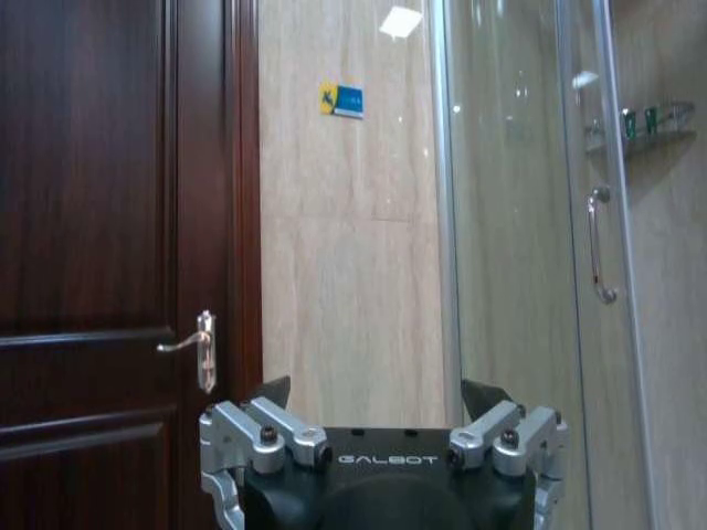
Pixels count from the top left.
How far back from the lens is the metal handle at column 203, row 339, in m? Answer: 0.889 meters
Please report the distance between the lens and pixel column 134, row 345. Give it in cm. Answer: 85.1 centimeters
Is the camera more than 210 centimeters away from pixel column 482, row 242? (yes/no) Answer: no
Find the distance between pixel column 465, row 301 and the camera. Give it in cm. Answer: 100.3 centimeters
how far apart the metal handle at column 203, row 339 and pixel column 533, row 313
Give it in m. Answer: 0.776 meters
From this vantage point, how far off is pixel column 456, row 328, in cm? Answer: 100.7 centimeters
